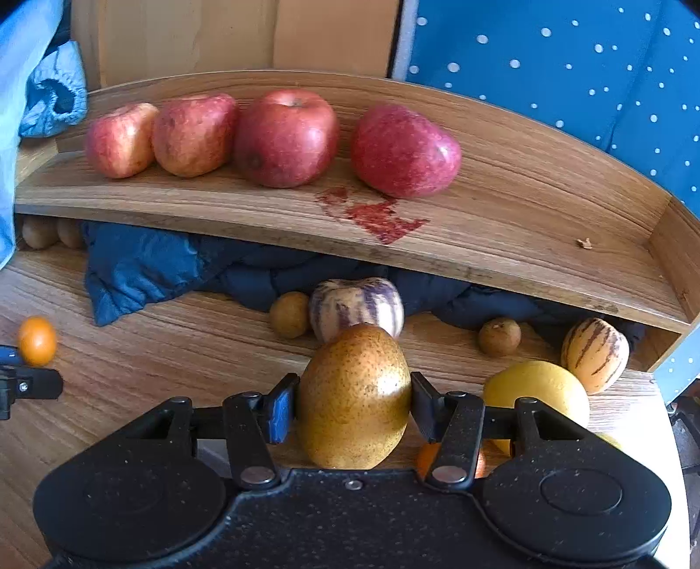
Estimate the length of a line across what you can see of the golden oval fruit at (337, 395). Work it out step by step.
Real size ~ 4.4 cm
Endpoints: (296, 394), (410, 398)
Size in the image = sqrt((410 - 296)**2 + (398 - 394)**2) = 114 px
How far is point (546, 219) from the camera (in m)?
0.216
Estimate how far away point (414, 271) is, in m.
0.189
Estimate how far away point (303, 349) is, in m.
0.196
